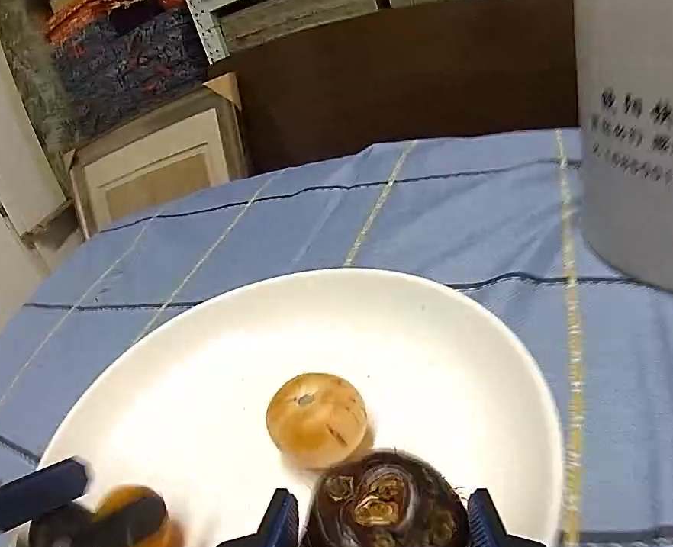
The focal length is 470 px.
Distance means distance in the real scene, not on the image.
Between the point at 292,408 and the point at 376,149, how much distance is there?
1.288ft

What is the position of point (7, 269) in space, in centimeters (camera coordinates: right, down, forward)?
(-98.6, -7.5, 116.5)

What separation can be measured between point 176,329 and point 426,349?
0.504 feet

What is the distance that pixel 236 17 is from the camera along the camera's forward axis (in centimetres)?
105.0

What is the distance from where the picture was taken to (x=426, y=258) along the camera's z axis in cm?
32.0

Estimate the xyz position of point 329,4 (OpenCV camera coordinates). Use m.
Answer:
(-0.032, -0.645, 0.986)

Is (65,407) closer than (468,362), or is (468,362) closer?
(468,362)

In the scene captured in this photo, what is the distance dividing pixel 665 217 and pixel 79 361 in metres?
0.442

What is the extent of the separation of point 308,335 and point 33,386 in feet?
0.940

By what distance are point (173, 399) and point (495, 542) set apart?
0.730 feet

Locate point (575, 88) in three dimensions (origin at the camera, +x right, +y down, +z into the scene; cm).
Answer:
(48.5, -42.5, 86.0)

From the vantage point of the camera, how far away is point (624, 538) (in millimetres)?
130

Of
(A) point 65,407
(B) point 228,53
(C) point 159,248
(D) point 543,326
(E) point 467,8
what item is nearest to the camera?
(D) point 543,326

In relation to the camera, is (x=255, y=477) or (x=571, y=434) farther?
(x=255, y=477)

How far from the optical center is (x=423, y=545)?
89 millimetres

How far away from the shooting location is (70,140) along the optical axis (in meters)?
1.370

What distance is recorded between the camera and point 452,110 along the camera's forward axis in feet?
3.216

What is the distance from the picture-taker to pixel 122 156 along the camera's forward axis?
4.045 ft

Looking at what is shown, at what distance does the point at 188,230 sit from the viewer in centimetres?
50.3

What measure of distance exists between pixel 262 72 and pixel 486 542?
3.736ft

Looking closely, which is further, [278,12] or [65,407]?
[278,12]

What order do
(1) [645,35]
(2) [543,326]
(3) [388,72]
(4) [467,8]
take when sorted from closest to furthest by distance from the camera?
(1) [645,35]
(2) [543,326]
(4) [467,8]
(3) [388,72]

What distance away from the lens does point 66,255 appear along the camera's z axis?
1.362 metres
